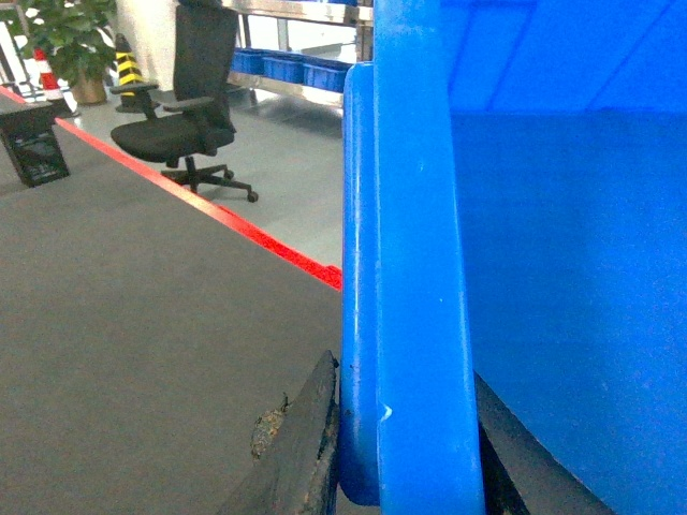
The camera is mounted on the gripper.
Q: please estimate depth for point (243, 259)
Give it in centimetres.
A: 65.4 centimetres
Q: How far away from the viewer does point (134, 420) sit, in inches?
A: 16.6 inches
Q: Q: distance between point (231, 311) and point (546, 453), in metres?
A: 0.521 metres
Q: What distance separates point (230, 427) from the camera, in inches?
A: 16.4 inches
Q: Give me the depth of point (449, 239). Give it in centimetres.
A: 7.6 centimetres
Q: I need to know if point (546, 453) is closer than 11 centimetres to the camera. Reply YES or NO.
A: YES
